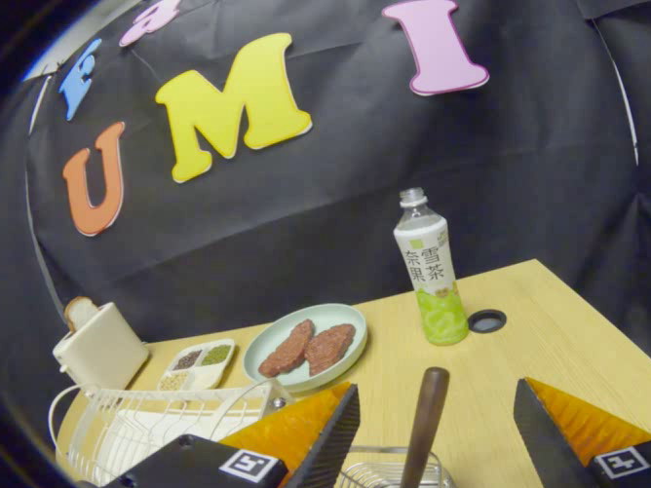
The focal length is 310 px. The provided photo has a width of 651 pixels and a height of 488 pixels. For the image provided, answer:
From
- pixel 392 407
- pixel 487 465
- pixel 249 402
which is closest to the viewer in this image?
pixel 487 465

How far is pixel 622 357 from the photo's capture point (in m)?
0.179

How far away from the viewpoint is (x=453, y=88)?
0.519 meters

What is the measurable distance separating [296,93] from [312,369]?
0.574m

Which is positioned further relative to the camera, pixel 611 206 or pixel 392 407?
pixel 611 206

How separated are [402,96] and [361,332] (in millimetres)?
500

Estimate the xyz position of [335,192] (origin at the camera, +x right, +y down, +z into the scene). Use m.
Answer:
(0.017, -0.117, 0.622)

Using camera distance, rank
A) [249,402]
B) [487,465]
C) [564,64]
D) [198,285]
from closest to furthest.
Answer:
[487,465] → [249,402] → [564,64] → [198,285]

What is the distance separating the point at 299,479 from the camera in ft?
0.224

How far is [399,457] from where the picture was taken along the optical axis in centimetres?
20.7

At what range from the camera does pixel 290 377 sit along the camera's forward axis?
39.6 centimetres

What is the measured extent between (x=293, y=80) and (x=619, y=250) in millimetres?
882

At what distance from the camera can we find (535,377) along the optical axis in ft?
0.740

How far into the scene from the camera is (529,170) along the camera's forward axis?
527 millimetres

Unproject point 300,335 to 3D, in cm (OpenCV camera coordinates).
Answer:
(-4.6, 16.1, 47.8)

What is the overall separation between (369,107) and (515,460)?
0.655 m

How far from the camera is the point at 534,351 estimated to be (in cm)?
26.1

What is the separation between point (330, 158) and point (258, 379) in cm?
46.5

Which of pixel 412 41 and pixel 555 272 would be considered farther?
pixel 555 272

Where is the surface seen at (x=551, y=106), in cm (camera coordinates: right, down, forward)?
(43.3, -35.4, 47.2)

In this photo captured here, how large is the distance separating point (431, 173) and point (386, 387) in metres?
0.458

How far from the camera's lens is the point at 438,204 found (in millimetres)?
592

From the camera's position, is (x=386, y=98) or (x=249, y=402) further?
(x=386, y=98)
